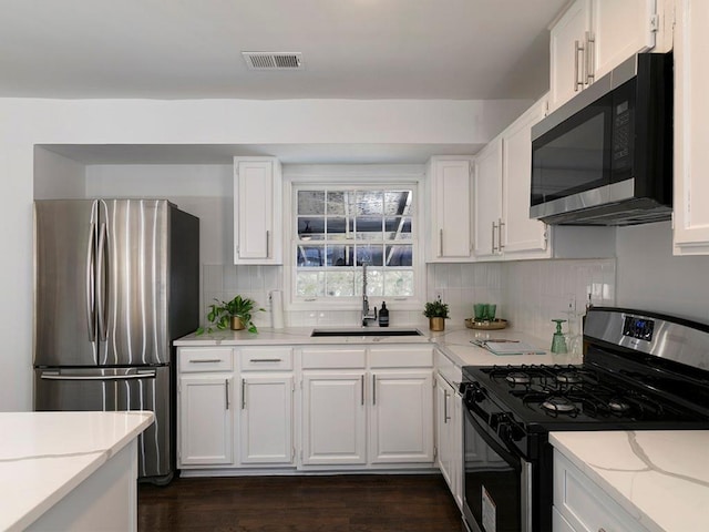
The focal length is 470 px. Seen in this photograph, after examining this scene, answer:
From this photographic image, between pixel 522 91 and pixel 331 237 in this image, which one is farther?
pixel 331 237

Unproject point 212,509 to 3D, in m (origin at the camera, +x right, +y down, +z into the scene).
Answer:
(-0.82, 1.39, 2.69)

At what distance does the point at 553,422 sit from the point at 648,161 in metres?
0.82

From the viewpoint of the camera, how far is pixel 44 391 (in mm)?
2934

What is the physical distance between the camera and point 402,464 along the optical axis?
3.06 m

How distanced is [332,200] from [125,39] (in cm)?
185

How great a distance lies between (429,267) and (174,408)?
209cm

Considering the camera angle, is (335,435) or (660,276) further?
(335,435)

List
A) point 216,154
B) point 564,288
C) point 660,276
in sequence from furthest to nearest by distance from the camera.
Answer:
point 216,154
point 564,288
point 660,276

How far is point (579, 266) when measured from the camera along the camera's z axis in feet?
8.37

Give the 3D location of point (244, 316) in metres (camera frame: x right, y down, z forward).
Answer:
(-0.81, 0.37, 3.43)

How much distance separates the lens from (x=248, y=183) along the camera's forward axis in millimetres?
3279

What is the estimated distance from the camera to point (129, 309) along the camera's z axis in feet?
9.59

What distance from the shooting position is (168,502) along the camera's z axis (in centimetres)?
277

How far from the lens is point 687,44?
3.99 feet

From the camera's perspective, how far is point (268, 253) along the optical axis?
129 inches

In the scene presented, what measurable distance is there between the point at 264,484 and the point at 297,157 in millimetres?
2216

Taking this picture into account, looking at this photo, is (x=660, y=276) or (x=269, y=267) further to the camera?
(x=269, y=267)

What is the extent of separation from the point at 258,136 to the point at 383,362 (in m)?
1.66

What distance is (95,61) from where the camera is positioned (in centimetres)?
247

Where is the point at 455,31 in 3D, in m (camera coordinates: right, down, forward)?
(0.47, -1.09, 2.17)

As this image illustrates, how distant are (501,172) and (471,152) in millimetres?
605

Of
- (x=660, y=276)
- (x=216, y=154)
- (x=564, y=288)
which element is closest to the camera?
(x=660, y=276)
